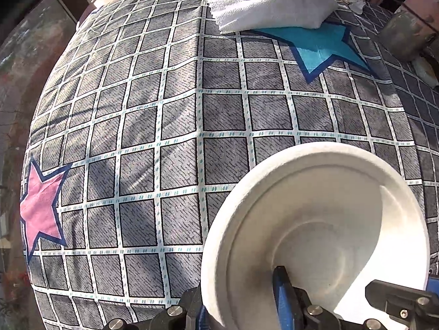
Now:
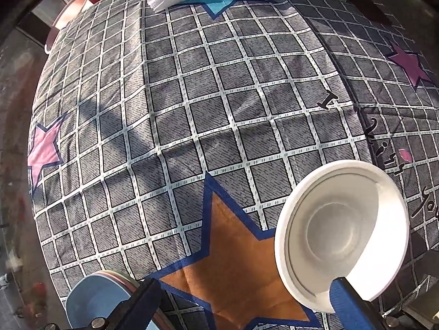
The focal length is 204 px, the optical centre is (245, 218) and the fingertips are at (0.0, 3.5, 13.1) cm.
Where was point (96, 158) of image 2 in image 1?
[116, 269]
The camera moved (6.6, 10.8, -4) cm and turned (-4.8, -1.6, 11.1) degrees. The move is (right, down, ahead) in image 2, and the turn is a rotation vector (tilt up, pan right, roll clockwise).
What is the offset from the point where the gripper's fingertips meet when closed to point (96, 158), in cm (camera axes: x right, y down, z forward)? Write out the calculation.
In image 1: (116, 269)
Lens distortion: too large to triangulate
Depth by eye ≈ 22.7 cm
Right of the camera ≈ -21.6 cm
Down from the camera ≈ -8.7 cm
From the fingertips = (right, down, depth) - fingertips = (-21.6, -8.7, 22.7) - (0.0, 3.5, 13.1) = (-21.6, -12.2, 9.6) cm
Between the fingers? no
